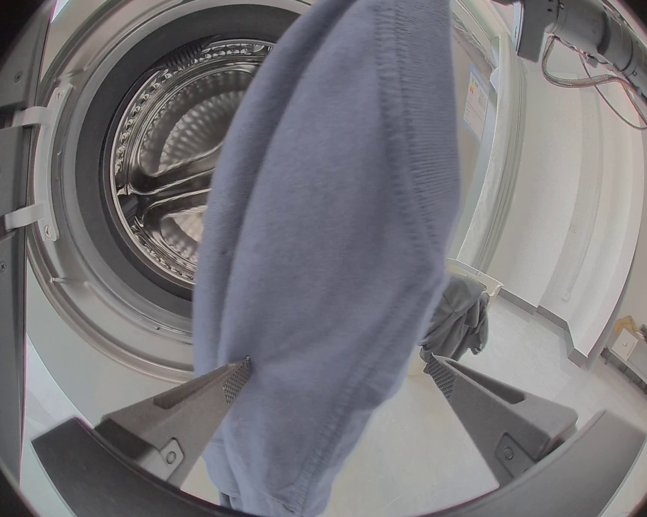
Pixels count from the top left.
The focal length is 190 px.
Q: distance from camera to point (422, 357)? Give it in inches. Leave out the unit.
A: 16.2
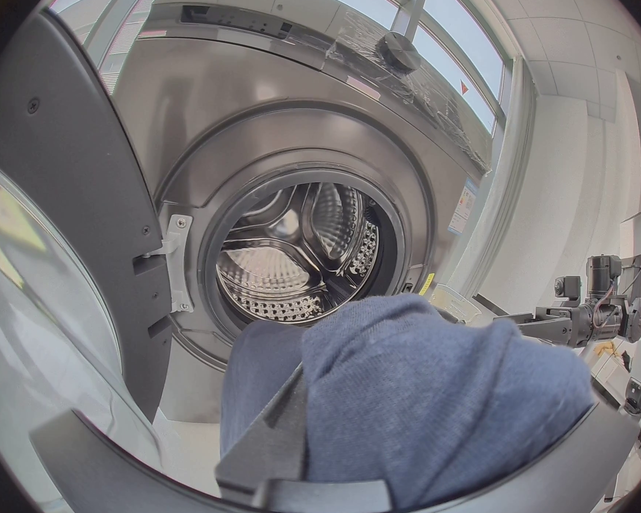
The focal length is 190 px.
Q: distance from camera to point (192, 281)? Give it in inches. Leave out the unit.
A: 8.4
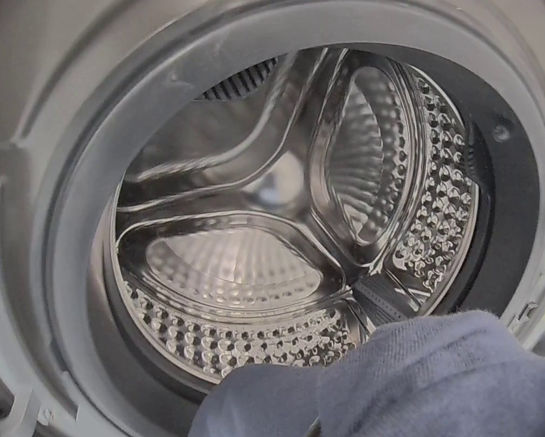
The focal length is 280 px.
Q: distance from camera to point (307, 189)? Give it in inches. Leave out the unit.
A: 16.1
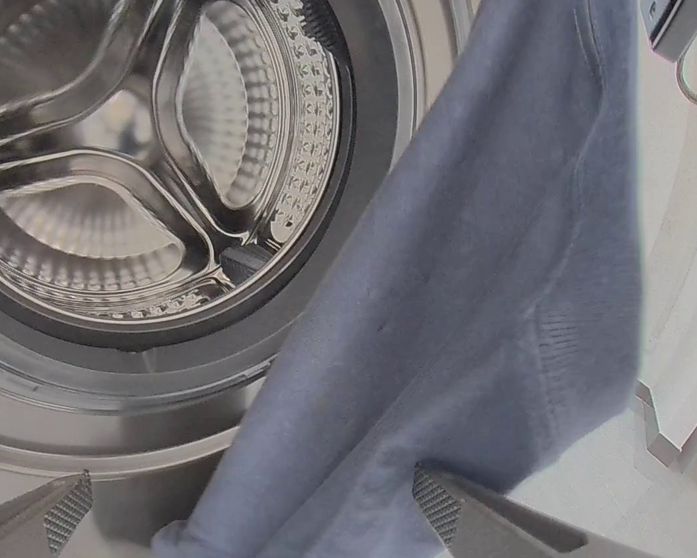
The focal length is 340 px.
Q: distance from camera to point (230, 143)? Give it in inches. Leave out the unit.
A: 17.9
